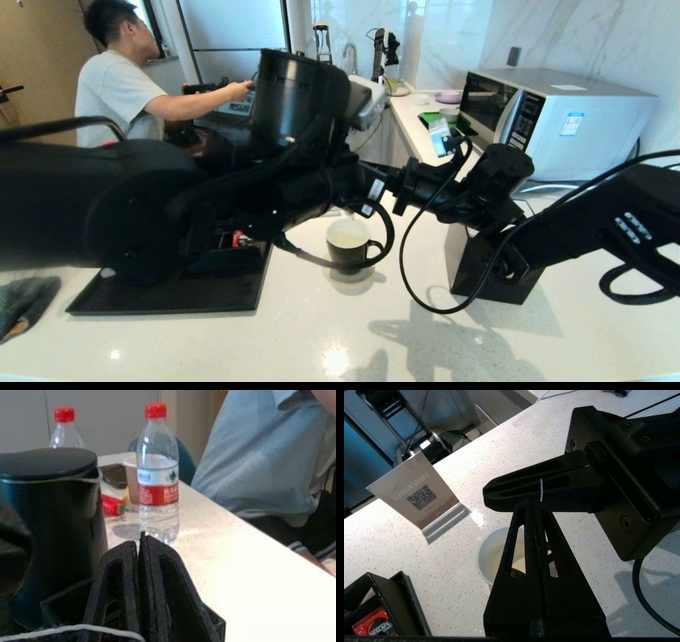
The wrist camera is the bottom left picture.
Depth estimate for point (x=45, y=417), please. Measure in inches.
roughly 83.9 inches

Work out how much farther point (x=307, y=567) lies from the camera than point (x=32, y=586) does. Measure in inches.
roughly 6.2 inches

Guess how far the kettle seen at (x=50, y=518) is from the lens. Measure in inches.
roughly 20.3 inches

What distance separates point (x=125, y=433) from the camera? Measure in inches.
roughly 90.9 inches

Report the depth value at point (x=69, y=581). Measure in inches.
roughly 21.6 inches

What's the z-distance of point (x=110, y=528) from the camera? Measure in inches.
roughly 33.9 inches

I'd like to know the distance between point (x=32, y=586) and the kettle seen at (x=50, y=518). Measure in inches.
roughly 3.4 inches

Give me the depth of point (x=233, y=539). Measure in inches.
roughly 31.5 inches

